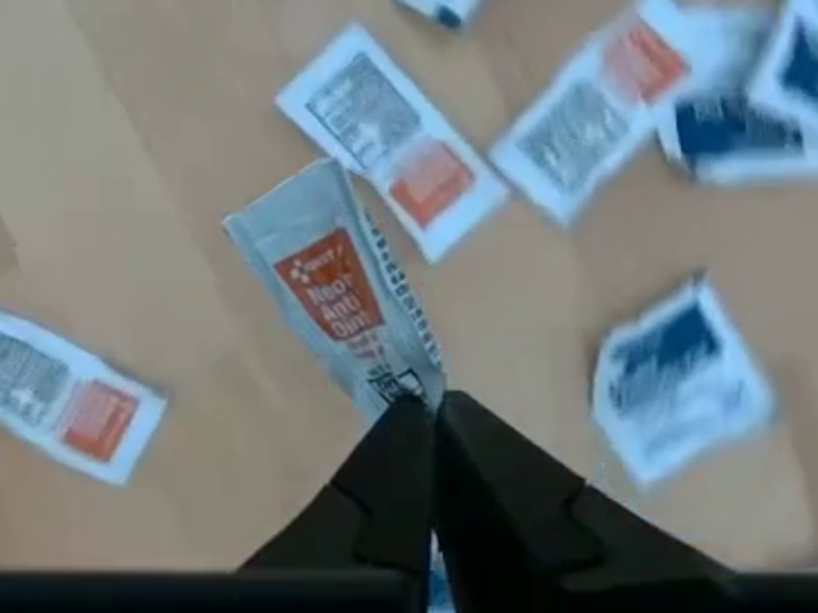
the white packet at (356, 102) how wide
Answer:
about 2.7 centimetres
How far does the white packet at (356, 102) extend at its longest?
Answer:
about 6.3 centimetres
